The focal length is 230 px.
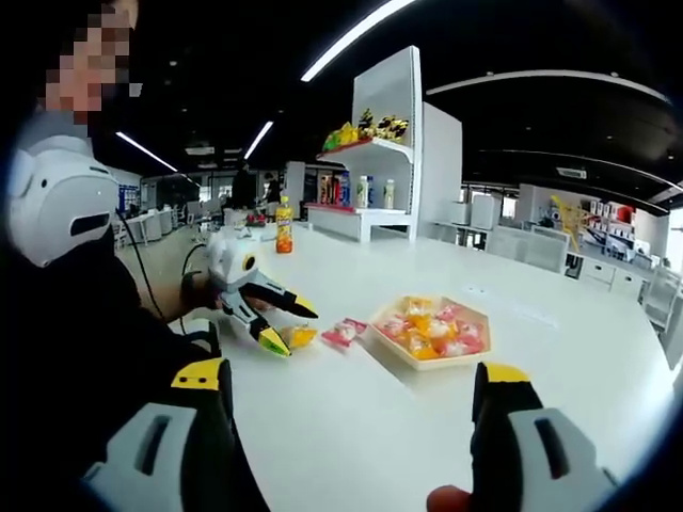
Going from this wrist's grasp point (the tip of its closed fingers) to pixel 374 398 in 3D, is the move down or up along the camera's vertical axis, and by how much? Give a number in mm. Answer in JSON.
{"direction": "down", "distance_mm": 109}

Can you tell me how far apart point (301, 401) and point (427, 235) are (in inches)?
117.96

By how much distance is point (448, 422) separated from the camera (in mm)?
177

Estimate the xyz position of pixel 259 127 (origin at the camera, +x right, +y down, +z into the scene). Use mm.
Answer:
(-2041, -2902, 4134)

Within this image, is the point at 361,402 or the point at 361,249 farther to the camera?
the point at 361,249

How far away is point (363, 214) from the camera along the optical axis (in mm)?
1071

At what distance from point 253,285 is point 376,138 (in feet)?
3.14

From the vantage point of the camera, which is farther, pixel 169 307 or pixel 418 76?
pixel 418 76

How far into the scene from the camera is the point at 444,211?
10.143 ft

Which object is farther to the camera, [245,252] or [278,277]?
[278,277]

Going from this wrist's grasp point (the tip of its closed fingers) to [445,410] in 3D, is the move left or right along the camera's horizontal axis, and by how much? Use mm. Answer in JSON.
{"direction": "right", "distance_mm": 96}

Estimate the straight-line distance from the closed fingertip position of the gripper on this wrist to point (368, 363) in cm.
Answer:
18.5

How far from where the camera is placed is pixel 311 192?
724.7 cm

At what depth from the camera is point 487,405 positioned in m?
0.06

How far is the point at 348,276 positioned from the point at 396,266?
0.662 feet

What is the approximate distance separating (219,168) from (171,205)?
6.164ft

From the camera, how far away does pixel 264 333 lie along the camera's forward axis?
0.27 m

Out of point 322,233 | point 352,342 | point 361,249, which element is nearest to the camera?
point 352,342

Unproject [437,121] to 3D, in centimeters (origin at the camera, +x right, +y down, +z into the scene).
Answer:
(126.9, -200.9, 271.0)

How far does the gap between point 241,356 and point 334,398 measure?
148 millimetres

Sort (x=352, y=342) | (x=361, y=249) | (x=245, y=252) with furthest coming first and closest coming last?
1. (x=361, y=249)
2. (x=352, y=342)
3. (x=245, y=252)

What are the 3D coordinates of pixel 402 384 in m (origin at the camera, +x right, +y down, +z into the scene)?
(0.065, 0.161, 0.245)

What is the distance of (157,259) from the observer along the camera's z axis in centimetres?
288.9

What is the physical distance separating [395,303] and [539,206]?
731.6 centimetres

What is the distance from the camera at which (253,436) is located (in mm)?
153

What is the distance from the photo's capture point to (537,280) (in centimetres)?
62.9

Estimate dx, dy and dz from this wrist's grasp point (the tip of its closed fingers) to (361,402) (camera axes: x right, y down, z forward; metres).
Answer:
(0.000, 0.110, 0.089)
